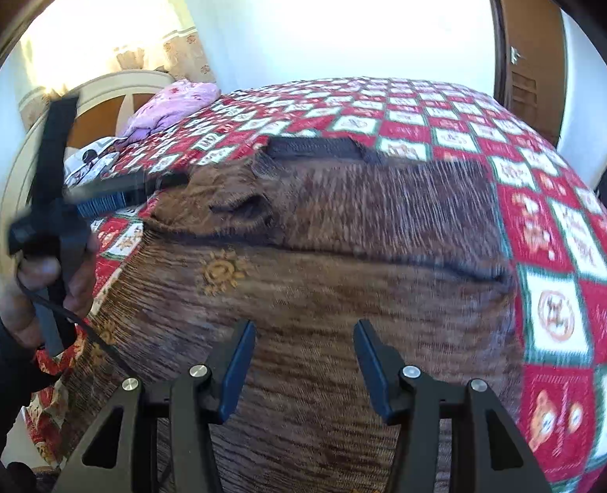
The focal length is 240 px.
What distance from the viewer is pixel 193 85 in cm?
114.8

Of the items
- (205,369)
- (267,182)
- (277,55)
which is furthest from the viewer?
(277,55)

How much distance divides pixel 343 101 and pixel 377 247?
56.1cm

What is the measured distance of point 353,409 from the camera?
4.57 inches

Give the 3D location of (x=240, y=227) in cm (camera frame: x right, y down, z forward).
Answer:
(-6.4, -2.0, 23.7)

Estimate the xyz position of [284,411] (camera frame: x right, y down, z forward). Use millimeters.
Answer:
(-12, 100, 122)

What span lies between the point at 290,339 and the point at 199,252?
0.137m

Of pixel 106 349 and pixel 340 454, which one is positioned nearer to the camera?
pixel 340 454

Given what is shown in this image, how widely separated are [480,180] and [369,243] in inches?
6.52

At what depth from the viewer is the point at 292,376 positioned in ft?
0.448

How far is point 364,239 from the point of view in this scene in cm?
20.4

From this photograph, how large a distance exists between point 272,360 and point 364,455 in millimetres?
86

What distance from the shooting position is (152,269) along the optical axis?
0.230 m

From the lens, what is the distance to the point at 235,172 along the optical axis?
327mm

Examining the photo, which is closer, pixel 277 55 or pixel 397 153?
pixel 397 153

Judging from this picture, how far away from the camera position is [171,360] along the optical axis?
0.153 metres

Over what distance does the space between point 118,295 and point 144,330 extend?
0.082 m

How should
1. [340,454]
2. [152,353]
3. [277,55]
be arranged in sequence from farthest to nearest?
[277,55]
[152,353]
[340,454]

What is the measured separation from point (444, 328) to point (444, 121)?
478 millimetres

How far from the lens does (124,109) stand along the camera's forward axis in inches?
38.96

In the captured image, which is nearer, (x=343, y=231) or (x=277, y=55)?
(x=343, y=231)

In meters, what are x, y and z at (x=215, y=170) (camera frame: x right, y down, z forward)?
(-0.137, -0.121, 0.347)

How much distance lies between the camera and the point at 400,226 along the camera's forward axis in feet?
0.674
